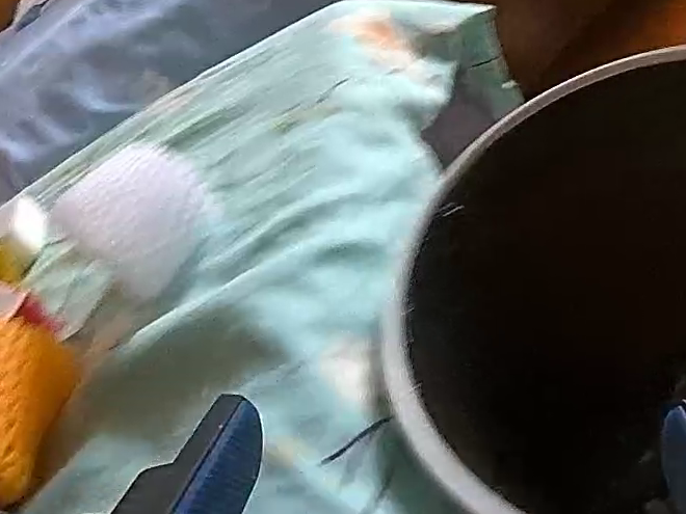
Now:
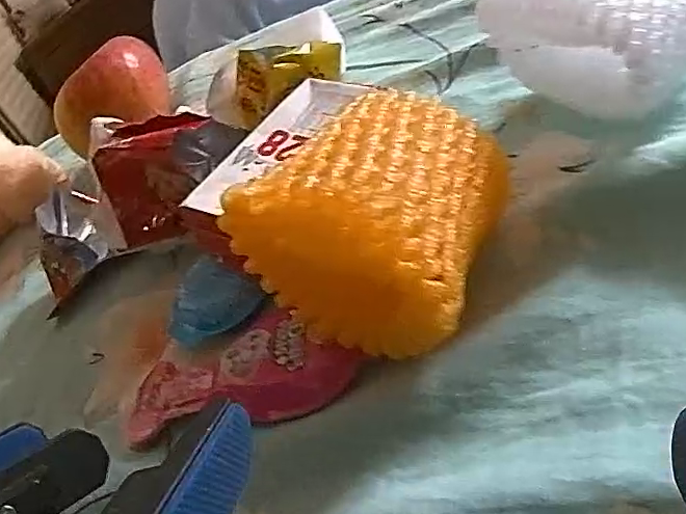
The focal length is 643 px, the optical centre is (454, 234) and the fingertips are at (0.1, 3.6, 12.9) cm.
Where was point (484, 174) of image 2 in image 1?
[31, 375]
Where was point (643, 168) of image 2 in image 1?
[136, 349]
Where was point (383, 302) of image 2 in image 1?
out of view
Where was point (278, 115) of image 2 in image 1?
out of view
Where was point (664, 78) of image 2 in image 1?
[157, 267]
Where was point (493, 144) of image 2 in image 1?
[61, 338]
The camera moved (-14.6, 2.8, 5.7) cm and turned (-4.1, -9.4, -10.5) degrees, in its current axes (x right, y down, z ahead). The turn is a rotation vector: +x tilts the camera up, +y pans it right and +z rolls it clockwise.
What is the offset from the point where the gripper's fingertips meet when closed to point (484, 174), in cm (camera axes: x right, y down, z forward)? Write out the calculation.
Same point in image 1: (31, 375)
Lens distortion: too large to triangulate
Depth ≈ 18.5 cm
Right of the camera = (x - centre x) × depth / focal length = (484 - 454) × 18.5 / 643 = 0.9 cm
Down from the camera = (y - centre y) × depth / focal length = (174 - 234) × 18.5 / 643 = -1.7 cm
Offset = (right, down, depth) - fingertips = (0.9, -1.7, 18.5) - (0.1, 3.6, 12.9) = (0.8, -5.3, 5.6) cm
Between the fingers? no
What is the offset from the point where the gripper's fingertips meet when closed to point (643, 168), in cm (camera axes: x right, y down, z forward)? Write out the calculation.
Same point in image 1: (136, 349)
Lens distortion: too large to triangulate
Depth ≈ 18.5 cm
Right of the camera ≈ 5.7 cm
Down from the camera ≈ -2.0 cm
Offset = (right, down, depth) - fingertips = (5.7, -2.0, 18.5) - (0.1, 3.6, 12.9) = (5.6, -5.6, 5.6) cm
Between the fingers? no
